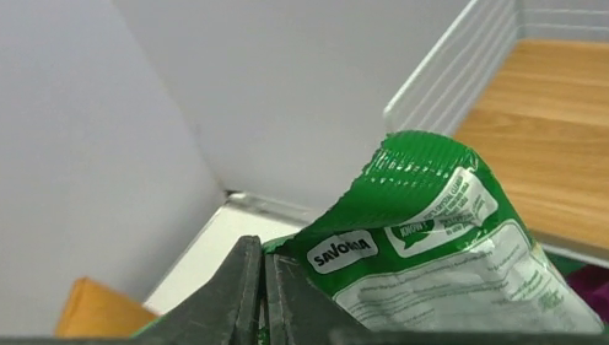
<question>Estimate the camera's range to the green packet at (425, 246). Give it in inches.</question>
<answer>The camera's distance to the green packet at (425, 246) comes out to 5 in.</answer>
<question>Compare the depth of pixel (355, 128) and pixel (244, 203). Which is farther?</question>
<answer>Out of pixel (355, 128) and pixel (244, 203), the one further from the camera is pixel (244, 203).</answer>
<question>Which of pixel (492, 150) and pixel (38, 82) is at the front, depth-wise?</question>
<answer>The nearer to the camera, of pixel (492, 150) and pixel (38, 82), is pixel (492, 150).</answer>
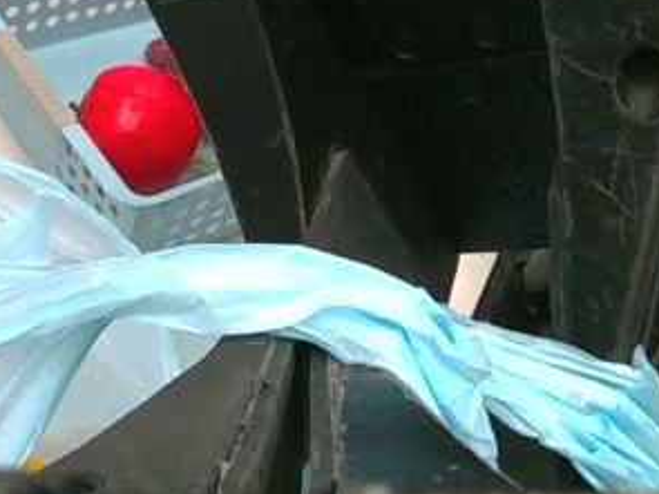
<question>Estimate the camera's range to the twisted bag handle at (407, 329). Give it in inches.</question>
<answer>The camera's distance to the twisted bag handle at (407, 329) comes out to 4 in.</answer>
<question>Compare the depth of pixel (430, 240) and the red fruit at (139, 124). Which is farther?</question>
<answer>Out of pixel (430, 240) and the red fruit at (139, 124), the one further from the camera is the red fruit at (139, 124).</answer>
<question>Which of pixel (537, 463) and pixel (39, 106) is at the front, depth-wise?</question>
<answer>The nearer to the camera, of pixel (537, 463) and pixel (39, 106), is pixel (537, 463).</answer>
